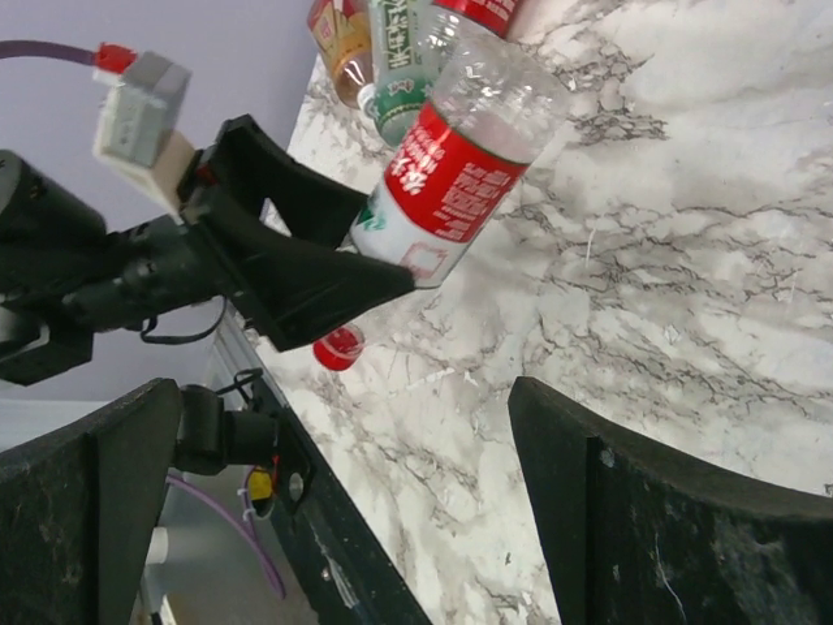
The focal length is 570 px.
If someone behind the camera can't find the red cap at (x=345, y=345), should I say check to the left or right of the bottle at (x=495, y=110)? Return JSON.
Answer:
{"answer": "left"}
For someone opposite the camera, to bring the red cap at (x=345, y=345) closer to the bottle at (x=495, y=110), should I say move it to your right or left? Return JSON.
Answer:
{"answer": "left"}
